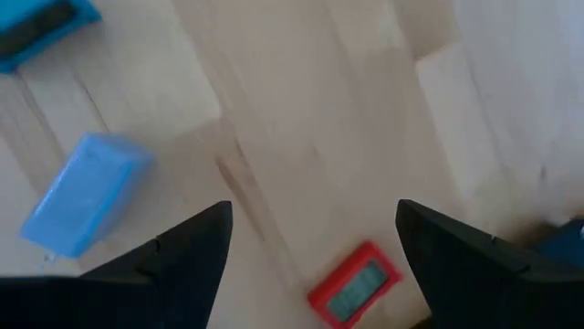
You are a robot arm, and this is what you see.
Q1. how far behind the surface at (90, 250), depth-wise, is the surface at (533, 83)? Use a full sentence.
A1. The distance from the camera to the surface at (533, 83) minus the distance to the surface at (90, 250) comes out to 2.3 in.

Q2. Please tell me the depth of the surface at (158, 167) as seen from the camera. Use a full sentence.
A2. The camera sees the surface at (158, 167) at a depth of 7.3 in.

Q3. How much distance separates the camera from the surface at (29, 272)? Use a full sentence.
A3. The camera is separated from the surface at (29, 272) by 6.9 in.

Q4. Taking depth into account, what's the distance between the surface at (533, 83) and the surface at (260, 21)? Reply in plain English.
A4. Straight-line distance, the surface at (533, 83) to the surface at (260, 21): 8.9 in.

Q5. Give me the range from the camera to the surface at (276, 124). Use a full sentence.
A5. The distance from the camera to the surface at (276, 124) comes out to 7.8 in.

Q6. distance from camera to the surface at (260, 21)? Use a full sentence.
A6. The camera sees the surface at (260, 21) at a depth of 7.6 in.

